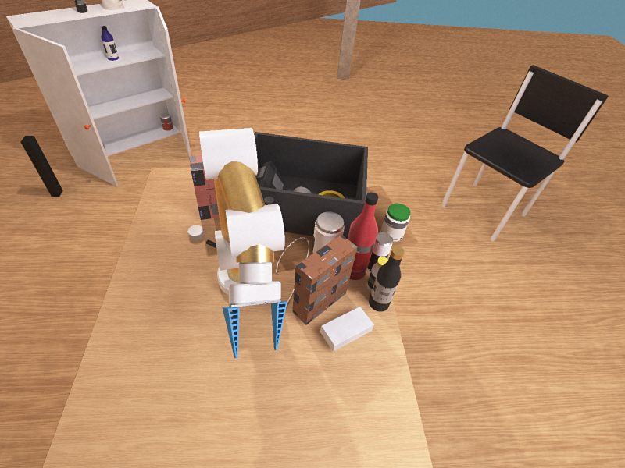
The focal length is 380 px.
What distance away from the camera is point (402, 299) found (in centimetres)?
200.4

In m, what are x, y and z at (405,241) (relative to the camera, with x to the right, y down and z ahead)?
(0.308, 0.025, 1.262)

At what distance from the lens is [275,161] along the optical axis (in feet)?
4.60

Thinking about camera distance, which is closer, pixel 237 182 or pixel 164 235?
pixel 237 182

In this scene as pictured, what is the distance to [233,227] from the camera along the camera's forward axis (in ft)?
2.58

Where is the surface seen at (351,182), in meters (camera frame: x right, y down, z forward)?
(0.146, -0.193, 1.432)

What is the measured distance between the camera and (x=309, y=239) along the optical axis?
4.059ft

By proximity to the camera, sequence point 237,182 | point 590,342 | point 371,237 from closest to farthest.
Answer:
point 237,182 < point 371,237 < point 590,342

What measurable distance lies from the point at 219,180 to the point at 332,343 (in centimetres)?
48.6

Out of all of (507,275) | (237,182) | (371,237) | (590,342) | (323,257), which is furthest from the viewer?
(507,275)

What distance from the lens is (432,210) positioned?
2502mm

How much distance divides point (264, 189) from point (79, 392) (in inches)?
26.87

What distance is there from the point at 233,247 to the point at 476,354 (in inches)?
59.31

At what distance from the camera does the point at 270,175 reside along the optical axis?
50.80 inches

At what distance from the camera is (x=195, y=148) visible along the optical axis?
277.2 cm

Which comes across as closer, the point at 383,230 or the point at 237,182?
the point at 237,182

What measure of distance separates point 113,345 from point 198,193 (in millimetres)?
487

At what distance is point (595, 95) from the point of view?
1.95 meters

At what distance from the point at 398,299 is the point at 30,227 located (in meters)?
2.09

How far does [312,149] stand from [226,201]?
23.29 inches

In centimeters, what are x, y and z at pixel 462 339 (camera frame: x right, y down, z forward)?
(74.0, 52.1, 187.0)

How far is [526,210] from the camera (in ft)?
8.20

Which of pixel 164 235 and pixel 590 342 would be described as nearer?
pixel 164 235
